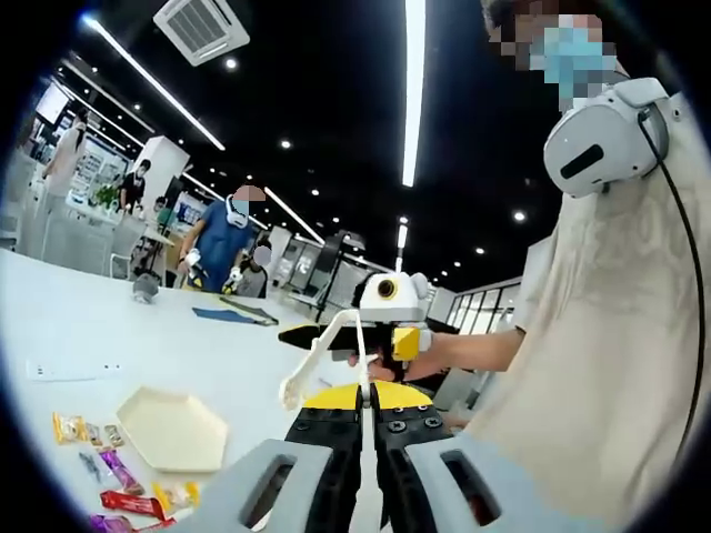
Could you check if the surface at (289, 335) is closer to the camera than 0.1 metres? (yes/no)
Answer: no
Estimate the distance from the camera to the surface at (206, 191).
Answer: around 4.70 metres
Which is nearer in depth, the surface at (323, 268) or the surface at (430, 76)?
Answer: the surface at (430, 76)
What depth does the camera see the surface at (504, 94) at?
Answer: around 1.24 metres
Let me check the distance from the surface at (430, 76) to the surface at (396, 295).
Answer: around 2.10 metres
